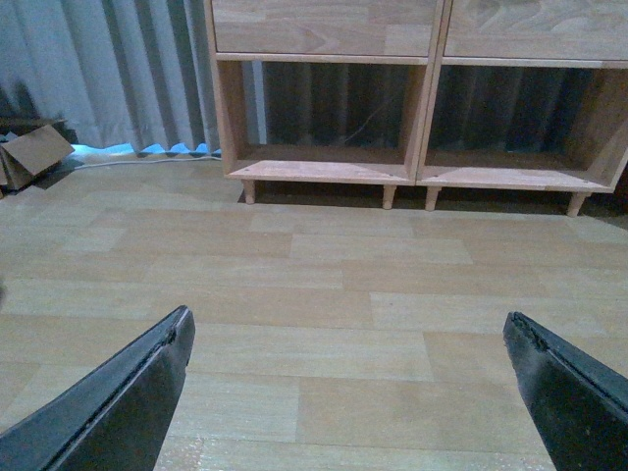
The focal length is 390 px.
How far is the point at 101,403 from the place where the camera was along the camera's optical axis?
67 millimetres

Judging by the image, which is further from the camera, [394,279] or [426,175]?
[426,175]

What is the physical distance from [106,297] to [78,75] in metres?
1.10

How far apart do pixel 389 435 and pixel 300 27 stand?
95.1cm

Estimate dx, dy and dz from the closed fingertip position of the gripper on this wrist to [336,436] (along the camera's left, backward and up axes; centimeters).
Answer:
(-2.7, -52.3, -29.1)

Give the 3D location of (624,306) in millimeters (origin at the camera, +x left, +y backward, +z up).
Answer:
(-727, -906, -153)

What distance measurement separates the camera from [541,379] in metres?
0.09

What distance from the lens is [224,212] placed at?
4.142ft

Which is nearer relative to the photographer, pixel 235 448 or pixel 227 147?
pixel 235 448

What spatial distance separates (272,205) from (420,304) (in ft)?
2.04

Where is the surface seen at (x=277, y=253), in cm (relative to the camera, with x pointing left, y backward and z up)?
(9.7, -105.7, -3.4)

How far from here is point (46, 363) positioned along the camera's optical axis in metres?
0.73

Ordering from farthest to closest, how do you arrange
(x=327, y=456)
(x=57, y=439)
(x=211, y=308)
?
(x=211, y=308)
(x=327, y=456)
(x=57, y=439)

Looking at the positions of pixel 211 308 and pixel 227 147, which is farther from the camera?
pixel 227 147

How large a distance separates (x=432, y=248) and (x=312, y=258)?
341 mm

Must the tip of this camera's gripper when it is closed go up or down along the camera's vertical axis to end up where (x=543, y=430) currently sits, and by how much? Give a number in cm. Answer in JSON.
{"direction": "down", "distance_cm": 2.1}

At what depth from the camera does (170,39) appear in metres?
1.44

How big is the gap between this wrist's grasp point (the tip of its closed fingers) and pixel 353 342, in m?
0.72

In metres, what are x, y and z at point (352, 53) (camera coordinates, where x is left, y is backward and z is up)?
(-0.104, -1.027, 0.494)

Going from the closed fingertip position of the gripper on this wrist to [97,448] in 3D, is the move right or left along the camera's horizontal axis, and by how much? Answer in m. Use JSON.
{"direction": "left", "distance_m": 0.045}

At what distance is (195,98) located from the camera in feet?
5.17

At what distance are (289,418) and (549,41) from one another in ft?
3.54

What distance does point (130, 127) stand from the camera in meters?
1.63

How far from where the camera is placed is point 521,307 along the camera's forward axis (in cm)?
89.0

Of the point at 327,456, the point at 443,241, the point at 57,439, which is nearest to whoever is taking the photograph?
the point at 57,439

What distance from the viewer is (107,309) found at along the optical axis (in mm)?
858

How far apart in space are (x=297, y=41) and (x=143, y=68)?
80.3cm
